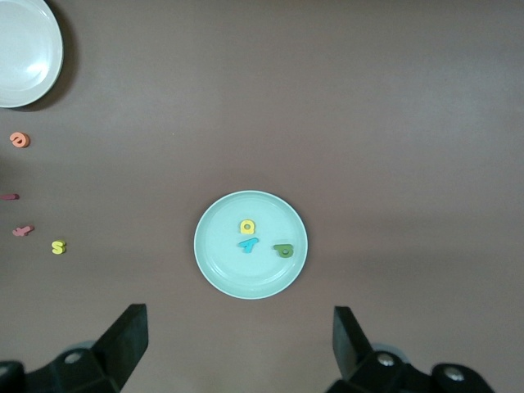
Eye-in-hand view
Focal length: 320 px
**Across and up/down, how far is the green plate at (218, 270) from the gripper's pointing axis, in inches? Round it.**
The gripper should go 3 inches left and 5 inches down.

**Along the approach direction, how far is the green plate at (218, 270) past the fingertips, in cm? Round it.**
40 centimetres along the approach axis.

